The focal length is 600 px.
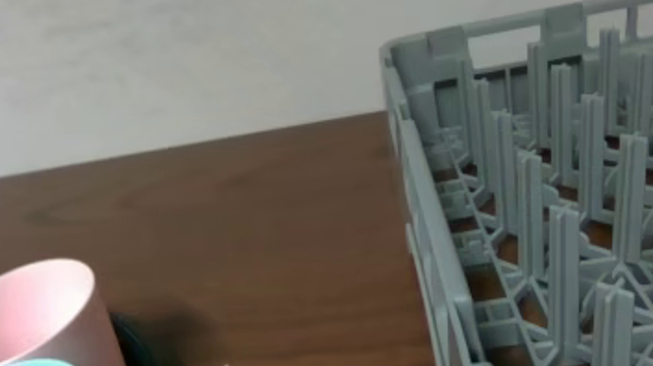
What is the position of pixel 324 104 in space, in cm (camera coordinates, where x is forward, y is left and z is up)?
(61.5, 0.1, 8.0)

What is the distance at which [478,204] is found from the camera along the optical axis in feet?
1.356

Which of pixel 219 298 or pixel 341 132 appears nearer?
pixel 219 298

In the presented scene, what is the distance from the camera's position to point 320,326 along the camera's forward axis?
35.8 cm

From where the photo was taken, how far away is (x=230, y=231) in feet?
1.554

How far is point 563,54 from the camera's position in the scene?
0.457 m

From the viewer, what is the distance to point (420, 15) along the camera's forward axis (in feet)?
1.854

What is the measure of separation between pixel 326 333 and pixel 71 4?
0.420 m

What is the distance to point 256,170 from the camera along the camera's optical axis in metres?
0.556

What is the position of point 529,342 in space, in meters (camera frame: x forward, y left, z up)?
(0.291, -0.100, -0.079)

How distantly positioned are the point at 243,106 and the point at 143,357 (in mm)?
340

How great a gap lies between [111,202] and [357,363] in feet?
1.081

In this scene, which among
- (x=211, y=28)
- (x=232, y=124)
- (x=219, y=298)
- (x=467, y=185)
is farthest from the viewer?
(x=232, y=124)

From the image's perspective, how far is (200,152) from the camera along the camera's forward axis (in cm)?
62.0

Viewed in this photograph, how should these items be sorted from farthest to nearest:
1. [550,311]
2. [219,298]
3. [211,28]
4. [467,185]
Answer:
[211,28]
[467,185]
[219,298]
[550,311]

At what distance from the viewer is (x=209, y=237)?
47.1 centimetres

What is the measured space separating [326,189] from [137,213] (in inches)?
6.71

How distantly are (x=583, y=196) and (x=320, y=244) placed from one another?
0.590 ft

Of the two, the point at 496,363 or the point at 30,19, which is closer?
the point at 496,363

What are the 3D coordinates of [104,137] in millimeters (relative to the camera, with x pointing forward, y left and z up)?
(646, 236, 48)

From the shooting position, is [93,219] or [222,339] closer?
[222,339]

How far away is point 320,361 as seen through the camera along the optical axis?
13.14 inches

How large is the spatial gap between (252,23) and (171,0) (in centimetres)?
7.8
